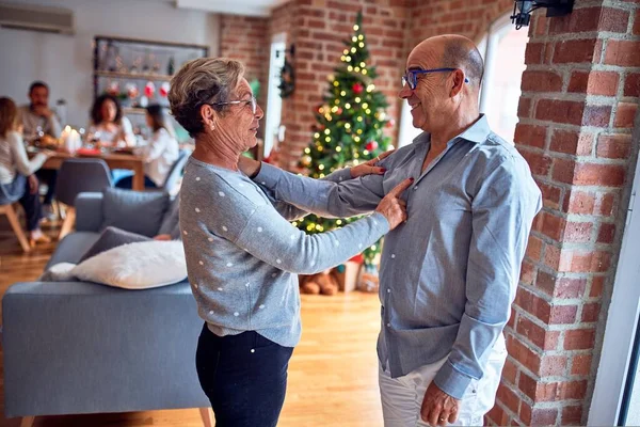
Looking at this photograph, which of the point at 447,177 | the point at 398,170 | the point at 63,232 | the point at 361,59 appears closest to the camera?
the point at 447,177

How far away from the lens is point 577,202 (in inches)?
63.0

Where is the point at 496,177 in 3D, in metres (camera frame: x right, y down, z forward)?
(0.40, -0.08, 1.22)

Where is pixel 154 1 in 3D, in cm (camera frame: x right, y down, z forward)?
(-234, -299, 764)

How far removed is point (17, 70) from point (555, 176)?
773cm

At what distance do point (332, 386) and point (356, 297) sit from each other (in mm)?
1448

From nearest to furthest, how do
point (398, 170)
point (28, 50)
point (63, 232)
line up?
point (398, 170) < point (63, 232) < point (28, 50)

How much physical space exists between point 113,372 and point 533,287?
1.62 metres

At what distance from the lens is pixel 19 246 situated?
4934 millimetres

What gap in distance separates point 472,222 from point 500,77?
3389 mm

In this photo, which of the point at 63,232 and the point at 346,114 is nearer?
the point at 346,114

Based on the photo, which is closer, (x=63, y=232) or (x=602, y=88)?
(x=602, y=88)

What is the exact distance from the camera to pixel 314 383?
9.53 ft

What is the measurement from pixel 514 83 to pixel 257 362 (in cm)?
365

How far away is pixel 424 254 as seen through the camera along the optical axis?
51.9 inches

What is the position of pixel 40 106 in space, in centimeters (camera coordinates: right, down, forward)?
(-302, -116, 584)

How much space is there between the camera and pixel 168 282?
7.13 ft

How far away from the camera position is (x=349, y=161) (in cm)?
421

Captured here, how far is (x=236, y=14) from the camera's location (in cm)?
752

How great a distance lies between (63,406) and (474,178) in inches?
72.5

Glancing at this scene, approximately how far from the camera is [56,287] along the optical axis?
2.10m

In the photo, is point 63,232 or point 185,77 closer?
point 185,77

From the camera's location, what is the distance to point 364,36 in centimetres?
420
